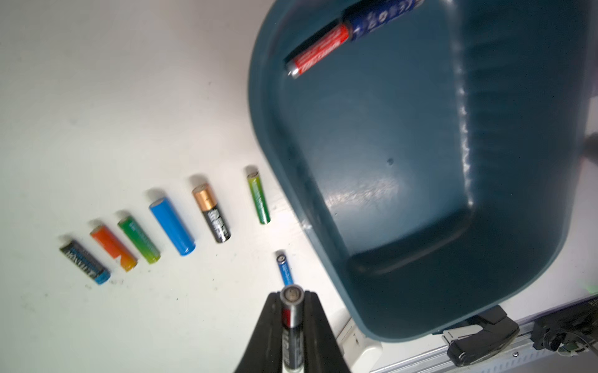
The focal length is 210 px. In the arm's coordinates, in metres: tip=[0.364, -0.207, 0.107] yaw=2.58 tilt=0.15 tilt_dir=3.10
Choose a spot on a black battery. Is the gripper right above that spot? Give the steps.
Black battery: at (292, 318)
Spot straight below the gripper: (297, 302)
Error right in the picture ≈ -0.003 m
Error up in the picture ≈ 0.007 m, after correcting for the viewing angle (in raw pixels, the point is below the landing spot)
Picture right, in the arm's axes = (cos(yaw), sin(yaw)) = (cos(2.58), sin(2.58)) = (-0.846, 0.533)
Picture up, in the arm's axes = (-sin(yaw), cos(yaw)) = (-0.533, -0.846)
Move = error right × picture right + error up × picture up = -0.003 × (-0.846, 0.533) + 0.007 × (-0.533, -0.846) = (-0.001, -0.008) m
Goal = tip + move = (0.364, -0.207) + (-0.001, -0.008) = (0.363, -0.215) m
Length of the move = √((-0.001)² + (-0.008)²) = 0.008 m
Lined up (within 0.02 m)? 0.008 < 0.02, so yes
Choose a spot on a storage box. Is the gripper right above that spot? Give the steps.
Storage box: at (462, 106)
Spot straight below the gripper: (297, 302)
Error right in the picture ≈ 0.148 m
Error up in the picture ≈ 0.071 m
Picture right, in the arm's axes = (cos(yaw), sin(yaw)) = (cos(2.58), sin(2.58)) = (-0.846, 0.533)
Picture up, in the arm's axes = (-sin(yaw), cos(yaw)) = (-0.533, -0.846)
Move = error right × picture right + error up × picture up = 0.148 × (-0.846, 0.533) + 0.071 × (-0.533, -0.846) = (-0.163, 0.019) m
Goal = tip + move = (0.364, -0.207) + (-0.163, 0.019) = (0.201, -0.188) m
Length of the move = √((-0.163)² + 0.019²) = 0.164 m
Lined up (within 0.02 m)? 0.164 ≥ 0.02, so no
